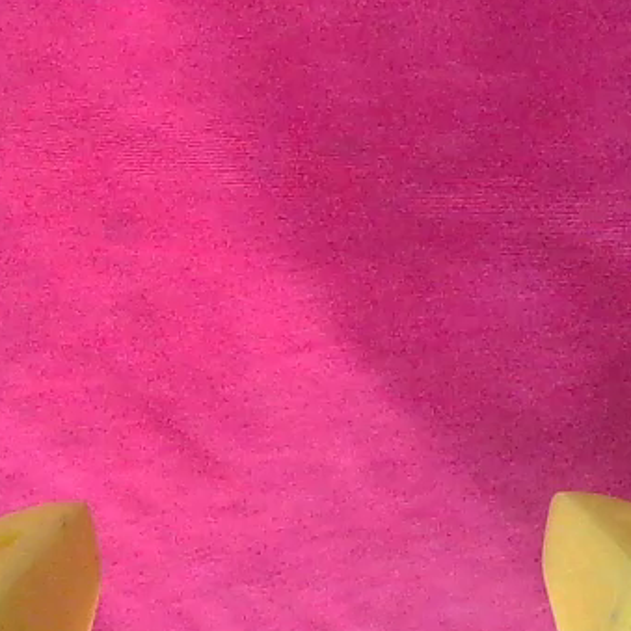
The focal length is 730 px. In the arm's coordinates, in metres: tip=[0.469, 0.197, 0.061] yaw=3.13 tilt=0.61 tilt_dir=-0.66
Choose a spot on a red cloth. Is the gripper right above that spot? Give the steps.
Red cloth: at (308, 192)
Where the gripper would land: (431, 438)
Offset right in the image ≈ -0.023 m
Offset up in the image ≈ 0.044 m
Image right, in the arm's axes = (cos(yaw), sin(yaw)) = (cos(3.13), sin(3.13)) = (-1.000, 0.012)
Image up, in the arm's axes = (-sin(yaw), cos(yaw)) = (-0.012, -1.000)
Move = offset right × image right + offset up × image up = -0.023 × (-1.000, 0.012) + 0.044 × (-0.012, -1.000) = (0.022, -0.044) m
Goal = tip + move = (0.469, 0.197) + (0.022, -0.044) = (0.491, 0.153) m
Distance to move = √(0.022² + (-0.044)²) = 0.049 m
Lined up (within 0.02 m)? 0.049 ≥ 0.02, so no
